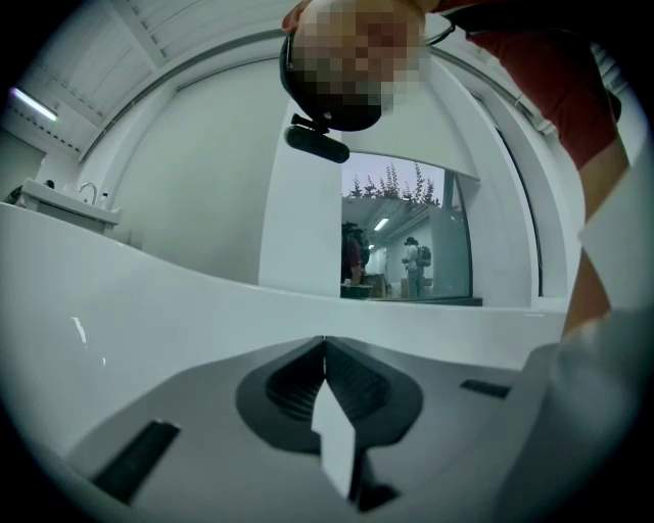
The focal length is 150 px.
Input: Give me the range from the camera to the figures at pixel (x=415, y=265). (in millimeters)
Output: 780
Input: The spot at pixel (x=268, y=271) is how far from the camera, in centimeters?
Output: 37.0
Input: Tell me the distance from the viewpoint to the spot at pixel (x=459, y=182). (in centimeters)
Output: 76.6
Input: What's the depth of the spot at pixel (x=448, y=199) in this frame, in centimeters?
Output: 82.5
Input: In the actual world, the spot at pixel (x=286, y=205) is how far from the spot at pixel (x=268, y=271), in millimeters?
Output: 177
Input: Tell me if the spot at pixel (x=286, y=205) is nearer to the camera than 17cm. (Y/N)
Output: N
